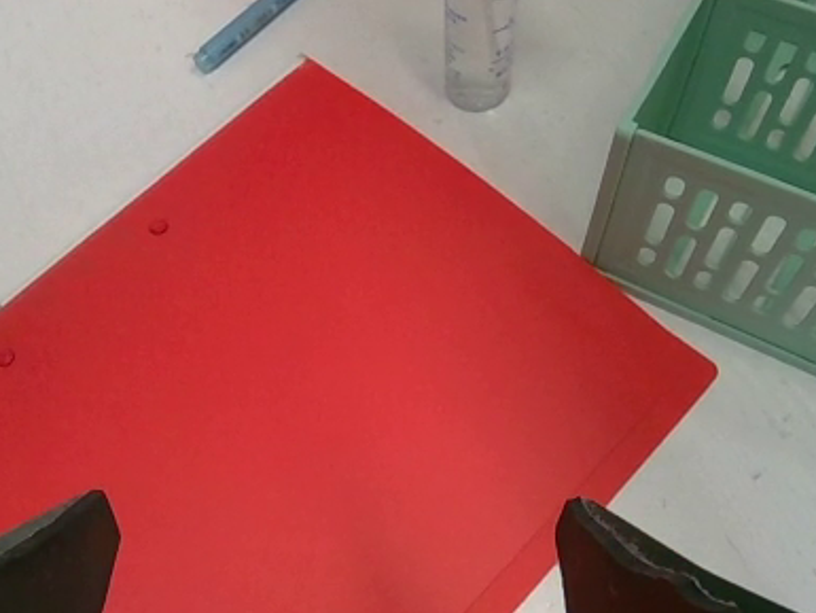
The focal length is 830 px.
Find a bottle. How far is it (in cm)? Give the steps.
Pixel: (475, 85)
Edge pixels: (446, 8), (516, 8)
Apparent span = 516 - 446 = 70 px
True span ≈ 3.0 cm
Depth = focal length · true span / apparent span = 830 · 3.0 / 70 = 35.6 cm
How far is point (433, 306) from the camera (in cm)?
35.1
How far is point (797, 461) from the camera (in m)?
0.323
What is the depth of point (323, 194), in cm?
37.2
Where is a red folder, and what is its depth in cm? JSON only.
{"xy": [338, 380], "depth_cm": 34.1}
